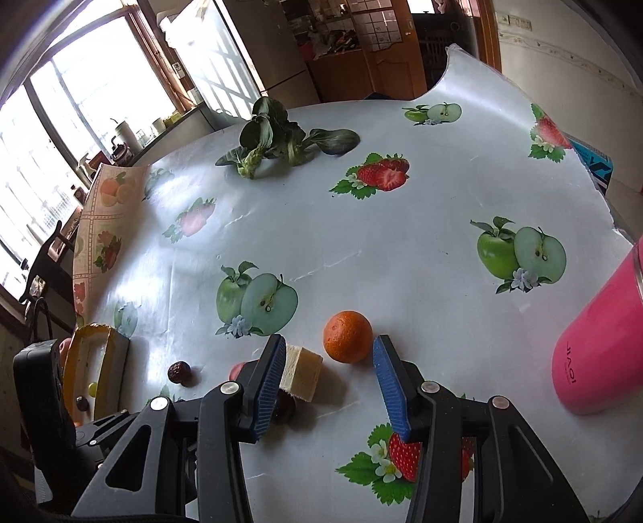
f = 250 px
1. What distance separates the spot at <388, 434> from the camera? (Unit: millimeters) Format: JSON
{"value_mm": 135}
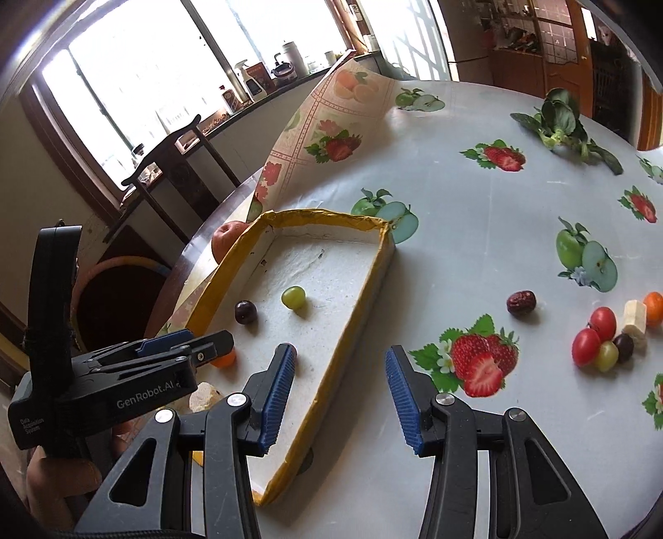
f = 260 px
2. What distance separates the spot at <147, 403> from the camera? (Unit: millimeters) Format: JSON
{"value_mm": 85}
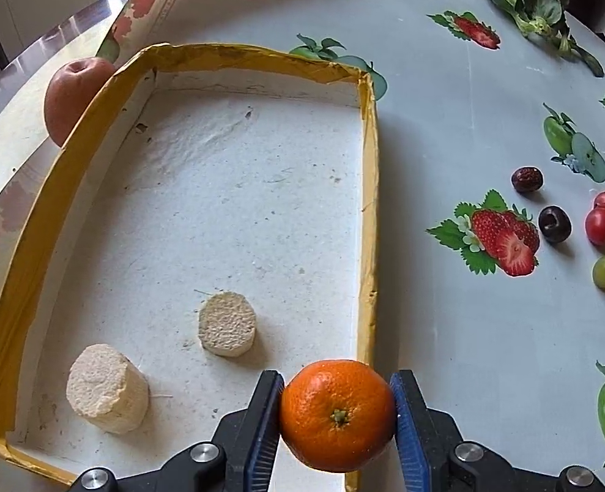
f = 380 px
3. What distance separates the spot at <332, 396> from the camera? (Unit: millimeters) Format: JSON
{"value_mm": 97}
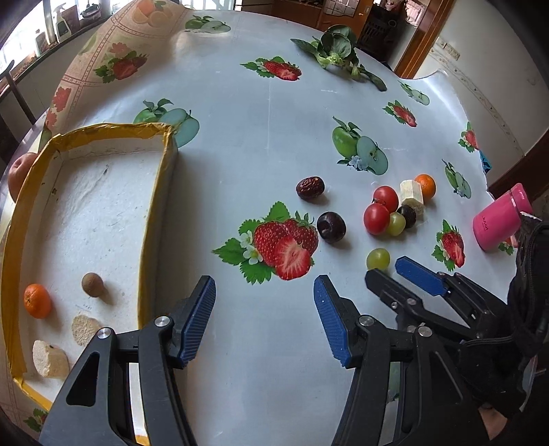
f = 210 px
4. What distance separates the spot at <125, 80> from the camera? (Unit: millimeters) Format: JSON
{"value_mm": 215}
